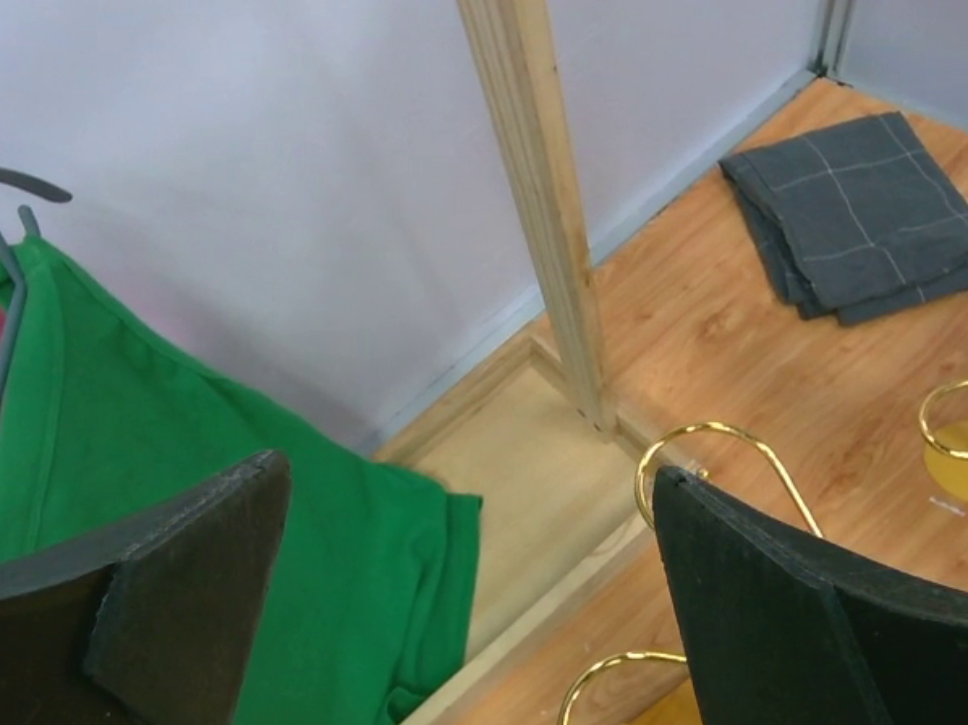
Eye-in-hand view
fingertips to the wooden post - 0.212 m
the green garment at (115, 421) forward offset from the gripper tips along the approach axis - 0.122 m
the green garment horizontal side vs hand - Left
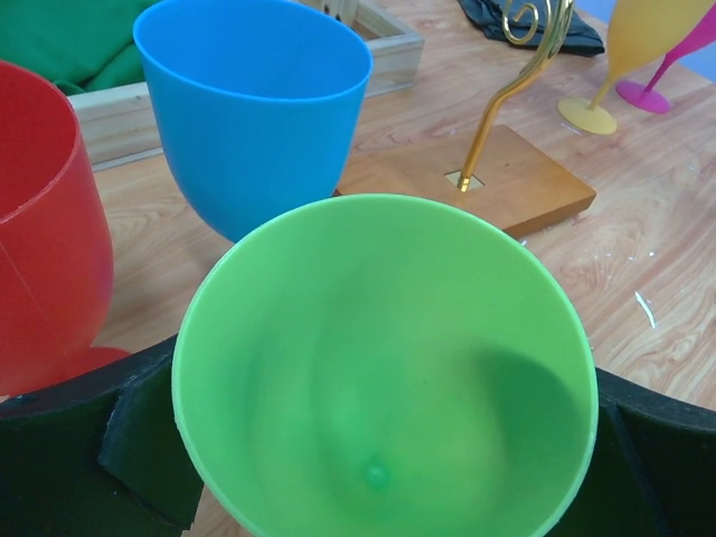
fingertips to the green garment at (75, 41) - 0.340 m
